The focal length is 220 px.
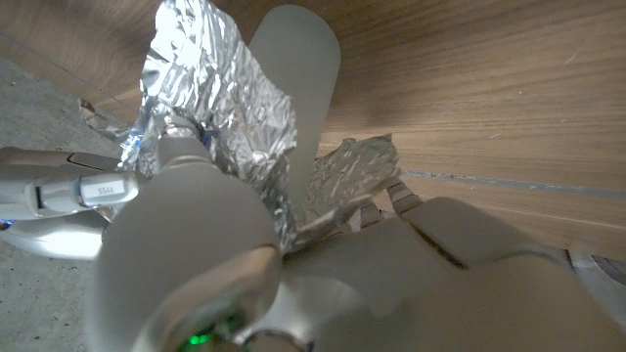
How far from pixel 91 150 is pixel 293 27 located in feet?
2.671

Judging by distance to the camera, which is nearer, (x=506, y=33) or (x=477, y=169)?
(x=506, y=33)

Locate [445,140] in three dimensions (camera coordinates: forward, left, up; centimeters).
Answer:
(23.6, -14.9, 4.2)

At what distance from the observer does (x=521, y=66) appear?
142mm

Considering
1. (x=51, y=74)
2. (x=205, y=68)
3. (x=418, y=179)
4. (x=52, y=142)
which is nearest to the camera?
(x=205, y=68)

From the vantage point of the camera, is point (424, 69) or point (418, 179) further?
point (418, 179)

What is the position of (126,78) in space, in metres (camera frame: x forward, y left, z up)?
(0.380, 0.317, 0.166)

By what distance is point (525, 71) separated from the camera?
0.144m

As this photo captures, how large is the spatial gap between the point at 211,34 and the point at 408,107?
0.597 ft

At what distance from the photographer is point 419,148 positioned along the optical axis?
0.878 feet

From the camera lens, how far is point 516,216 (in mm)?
347

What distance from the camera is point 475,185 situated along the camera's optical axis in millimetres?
302

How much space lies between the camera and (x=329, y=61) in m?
0.164

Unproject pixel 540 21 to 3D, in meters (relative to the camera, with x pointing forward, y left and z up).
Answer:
(0.118, -0.126, 0.080)

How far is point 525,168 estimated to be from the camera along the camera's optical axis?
0.762 ft

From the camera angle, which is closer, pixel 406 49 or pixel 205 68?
pixel 205 68

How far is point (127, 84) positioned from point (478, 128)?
54.8cm

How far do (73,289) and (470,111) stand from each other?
102.0 cm

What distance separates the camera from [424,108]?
0.671 ft

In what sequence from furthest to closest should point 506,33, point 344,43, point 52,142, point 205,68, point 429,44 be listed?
point 52,142 > point 344,43 > point 429,44 > point 506,33 > point 205,68

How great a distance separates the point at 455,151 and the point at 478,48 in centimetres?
13.0

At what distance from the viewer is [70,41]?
323mm

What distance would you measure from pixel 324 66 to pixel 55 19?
37.9 centimetres
